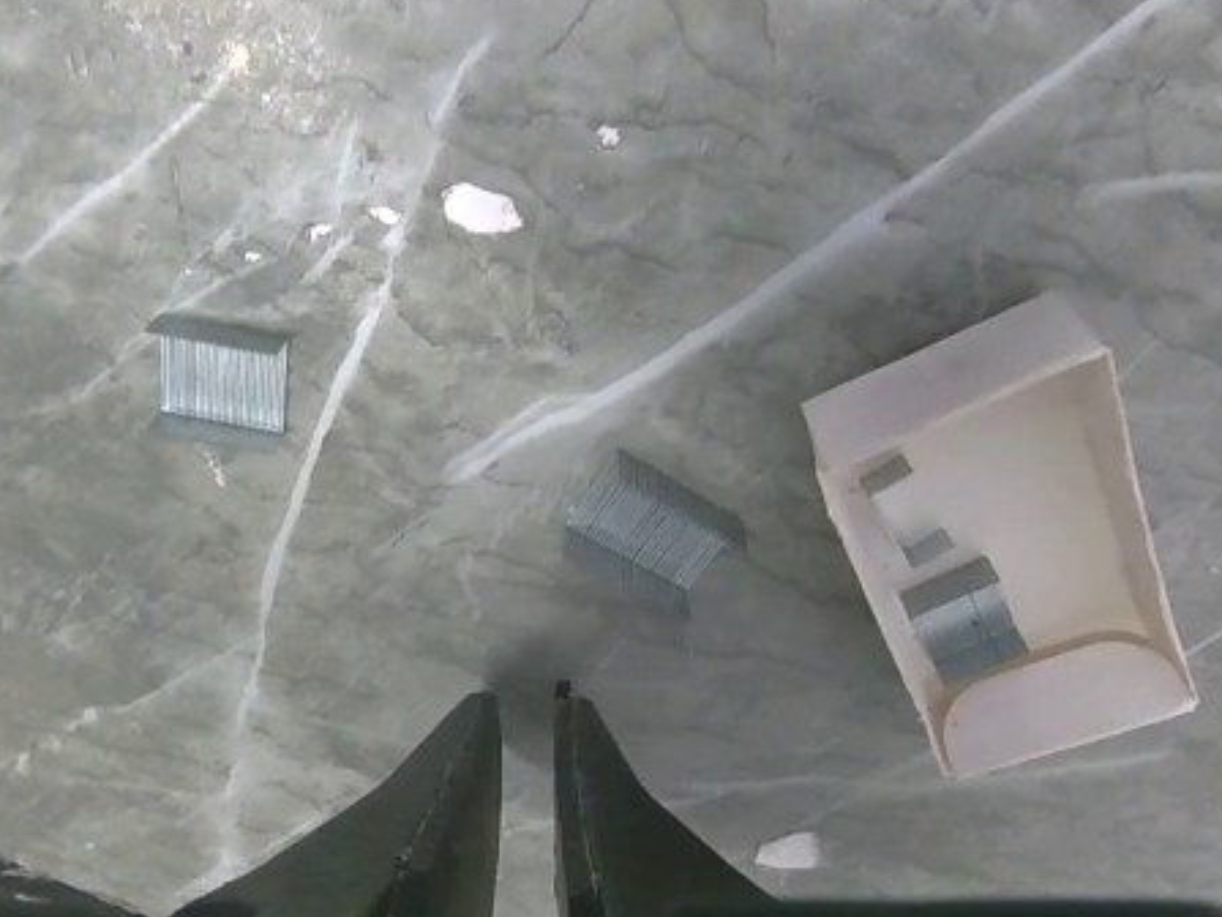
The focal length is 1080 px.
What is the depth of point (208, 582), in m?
0.143
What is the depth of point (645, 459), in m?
0.130
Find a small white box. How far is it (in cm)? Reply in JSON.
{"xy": [1029, 634], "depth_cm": 14.1}
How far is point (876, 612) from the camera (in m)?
0.130
